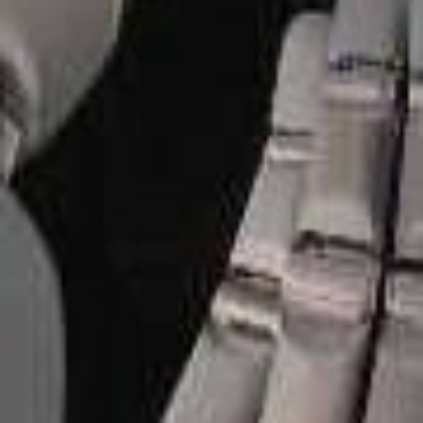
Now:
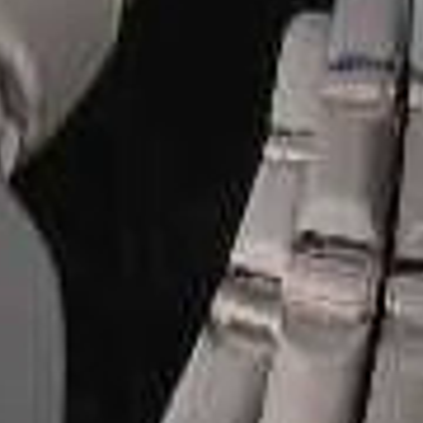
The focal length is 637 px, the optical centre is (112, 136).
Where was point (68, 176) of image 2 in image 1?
[65, 176]
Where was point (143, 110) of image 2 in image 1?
[139, 118]
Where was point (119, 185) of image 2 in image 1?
[115, 193]
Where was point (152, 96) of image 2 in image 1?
[149, 105]
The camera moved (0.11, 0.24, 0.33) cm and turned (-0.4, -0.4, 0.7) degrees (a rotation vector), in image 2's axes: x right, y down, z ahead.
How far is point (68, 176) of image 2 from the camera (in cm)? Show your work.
In image 1: (65, 176)
Lens distortion: too large to triangulate
Estimated depth ≈ 75.3 cm
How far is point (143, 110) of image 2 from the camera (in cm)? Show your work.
In image 1: (139, 118)
Lens distortion: too large to triangulate
Estimated depth ≈ 75.7 cm
